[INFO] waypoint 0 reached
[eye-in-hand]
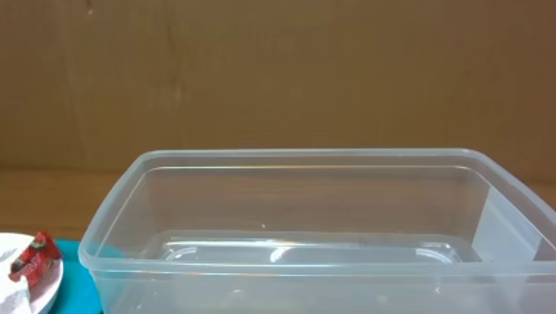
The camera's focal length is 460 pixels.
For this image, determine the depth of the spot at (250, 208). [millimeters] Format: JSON {"value_mm": 455}
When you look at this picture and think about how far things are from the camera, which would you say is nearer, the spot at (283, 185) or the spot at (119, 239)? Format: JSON {"value": "spot at (119, 239)"}
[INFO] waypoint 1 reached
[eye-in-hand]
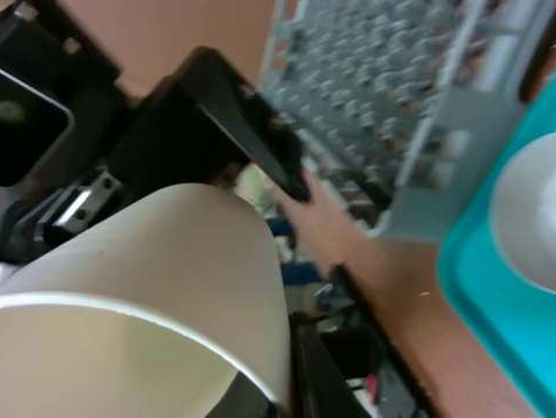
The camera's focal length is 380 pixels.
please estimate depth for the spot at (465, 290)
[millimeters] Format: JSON {"value_mm": 390}
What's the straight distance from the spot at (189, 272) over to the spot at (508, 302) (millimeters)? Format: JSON {"value_mm": 370}
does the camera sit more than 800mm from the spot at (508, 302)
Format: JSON {"value": false}
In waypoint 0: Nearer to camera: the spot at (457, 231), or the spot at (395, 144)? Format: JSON {"value": "spot at (457, 231)"}
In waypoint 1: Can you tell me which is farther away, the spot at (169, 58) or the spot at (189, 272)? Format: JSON {"value": "spot at (169, 58)"}
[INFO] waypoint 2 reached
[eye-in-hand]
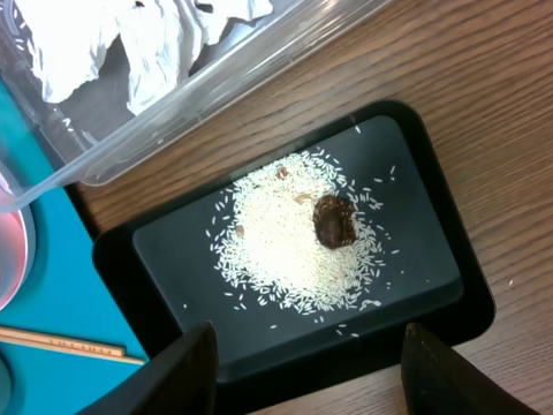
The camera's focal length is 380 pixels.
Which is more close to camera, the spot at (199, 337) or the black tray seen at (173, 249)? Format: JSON {"value": "spot at (199, 337)"}
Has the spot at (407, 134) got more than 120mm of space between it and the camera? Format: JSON {"value": true}
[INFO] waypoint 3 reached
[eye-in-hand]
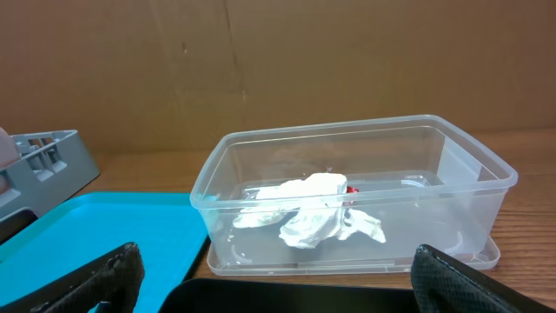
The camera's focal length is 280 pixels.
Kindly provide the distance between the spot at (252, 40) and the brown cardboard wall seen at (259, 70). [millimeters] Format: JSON {"value_mm": 60}
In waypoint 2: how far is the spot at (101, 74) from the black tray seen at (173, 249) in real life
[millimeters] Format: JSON {"value_mm": 153}
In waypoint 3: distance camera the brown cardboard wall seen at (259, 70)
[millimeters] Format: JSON {"value_mm": 575}
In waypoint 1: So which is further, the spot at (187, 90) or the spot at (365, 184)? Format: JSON {"value": "spot at (365, 184)"}
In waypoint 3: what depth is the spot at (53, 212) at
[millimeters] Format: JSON {"value_mm": 466}
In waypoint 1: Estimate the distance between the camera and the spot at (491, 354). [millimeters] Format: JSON {"value_mm": 343}
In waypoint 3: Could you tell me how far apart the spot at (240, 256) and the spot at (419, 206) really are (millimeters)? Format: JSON {"value_mm": 194}
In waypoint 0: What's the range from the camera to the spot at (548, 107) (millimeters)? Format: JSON {"value_mm": 594}
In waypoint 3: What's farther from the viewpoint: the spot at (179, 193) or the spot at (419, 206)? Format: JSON {"value": "spot at (179, 193)"}
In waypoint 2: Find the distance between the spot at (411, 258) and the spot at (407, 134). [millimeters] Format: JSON {"value_mm": 101}
